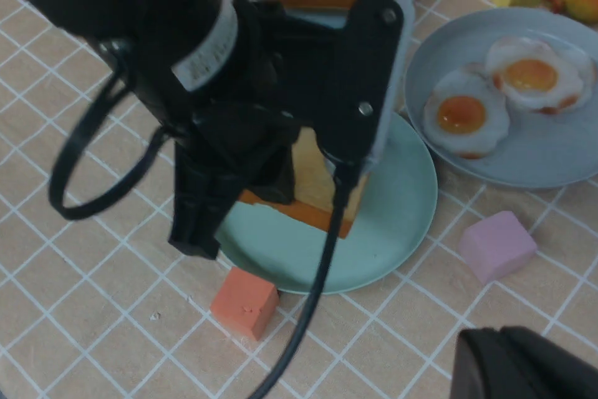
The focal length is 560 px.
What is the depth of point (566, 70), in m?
0.470
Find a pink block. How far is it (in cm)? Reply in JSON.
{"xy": [497, 247], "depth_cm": 39.4}
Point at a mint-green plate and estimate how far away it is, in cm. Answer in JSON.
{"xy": [272, 245], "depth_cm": 44.7}
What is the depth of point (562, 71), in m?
0.470
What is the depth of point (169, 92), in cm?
24.9
